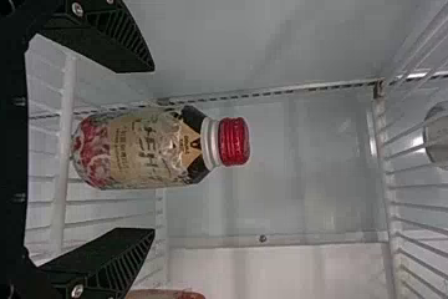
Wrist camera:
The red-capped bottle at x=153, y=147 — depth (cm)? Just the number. 19.1
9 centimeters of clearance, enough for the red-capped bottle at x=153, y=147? Yes
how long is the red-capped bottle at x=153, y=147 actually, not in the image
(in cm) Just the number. 13.2
